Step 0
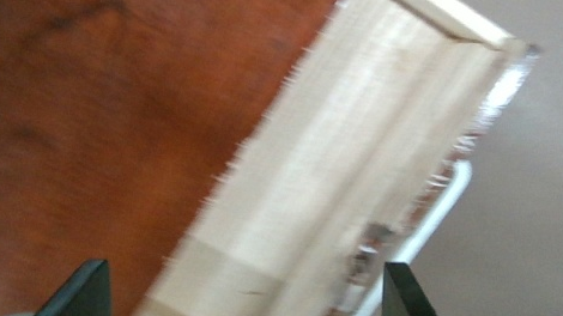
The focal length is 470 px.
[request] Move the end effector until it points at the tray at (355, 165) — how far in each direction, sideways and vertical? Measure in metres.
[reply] 0.071 right, 0.003 up
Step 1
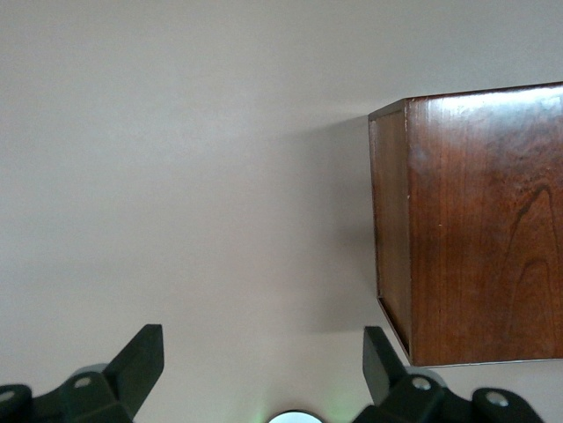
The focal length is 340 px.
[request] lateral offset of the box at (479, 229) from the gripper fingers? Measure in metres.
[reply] 0.246 right
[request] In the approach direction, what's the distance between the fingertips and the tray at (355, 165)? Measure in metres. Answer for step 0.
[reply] 0.193
